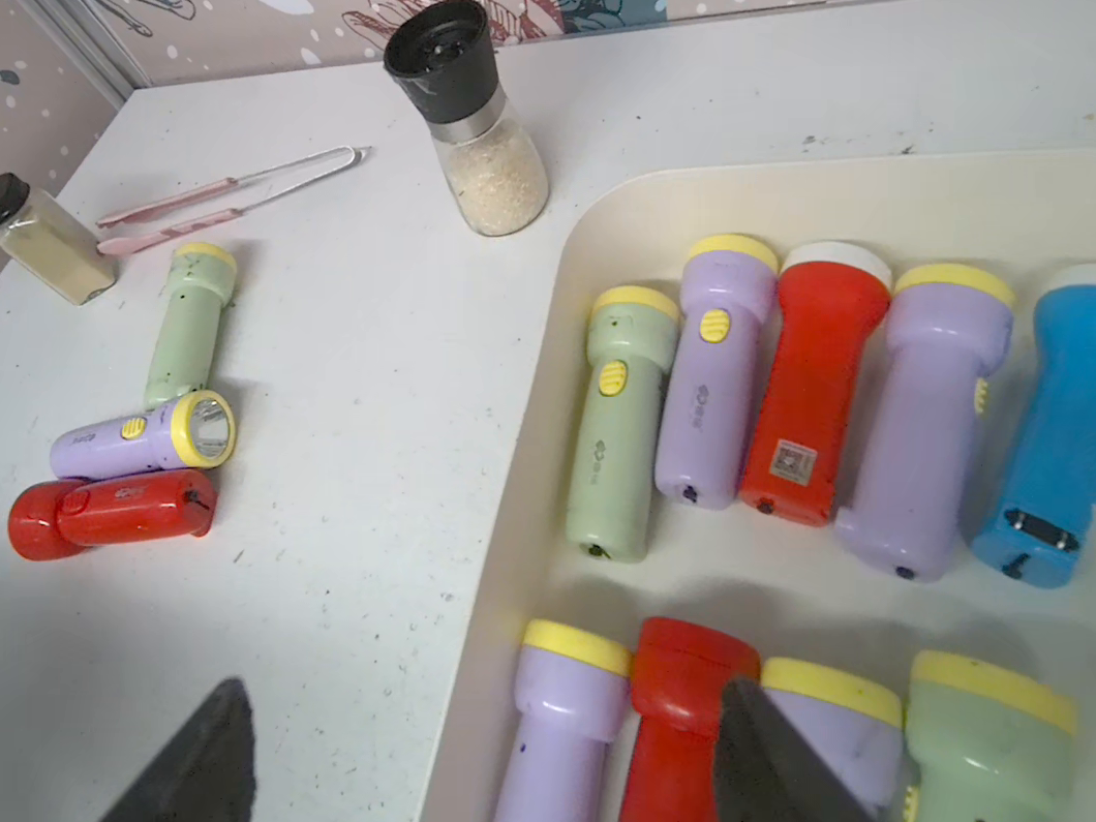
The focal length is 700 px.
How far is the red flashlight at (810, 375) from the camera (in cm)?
29.5
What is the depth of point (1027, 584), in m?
0.264
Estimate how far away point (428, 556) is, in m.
0.363
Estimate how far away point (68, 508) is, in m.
0.416
